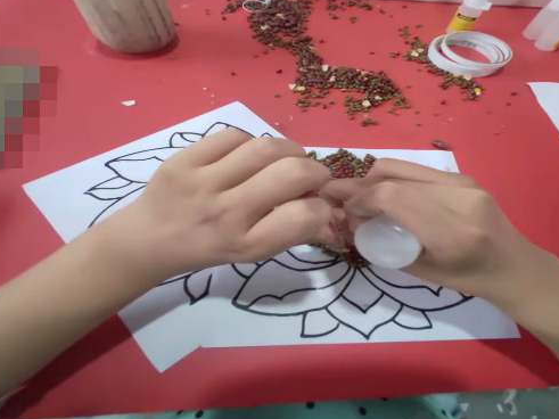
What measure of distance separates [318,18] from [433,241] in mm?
445

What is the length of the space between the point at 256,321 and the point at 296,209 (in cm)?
15.6

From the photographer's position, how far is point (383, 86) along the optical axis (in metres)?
0.358

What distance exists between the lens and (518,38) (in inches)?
16.41

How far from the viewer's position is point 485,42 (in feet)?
1.246

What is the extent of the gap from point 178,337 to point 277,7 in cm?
48.8

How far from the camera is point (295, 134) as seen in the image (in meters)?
0.330

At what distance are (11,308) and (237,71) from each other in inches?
12.69

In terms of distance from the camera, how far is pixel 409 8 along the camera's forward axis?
443 millimetres

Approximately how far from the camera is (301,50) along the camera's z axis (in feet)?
1.278

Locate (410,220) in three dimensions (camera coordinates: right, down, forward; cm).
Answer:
(5.4, 0.6, 14.4)

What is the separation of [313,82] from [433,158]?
0.166m

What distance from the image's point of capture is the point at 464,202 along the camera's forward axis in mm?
150

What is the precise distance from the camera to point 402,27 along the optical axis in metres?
0.420

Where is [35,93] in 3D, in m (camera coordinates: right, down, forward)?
(-0.229, -0.146, 0.342)

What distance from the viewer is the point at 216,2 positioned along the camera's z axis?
433mm

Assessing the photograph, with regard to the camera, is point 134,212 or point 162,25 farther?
point 162,25

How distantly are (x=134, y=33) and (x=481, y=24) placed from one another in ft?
1.539

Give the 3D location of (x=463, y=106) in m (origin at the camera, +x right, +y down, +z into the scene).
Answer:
(0.203, -0.148, 0.354)
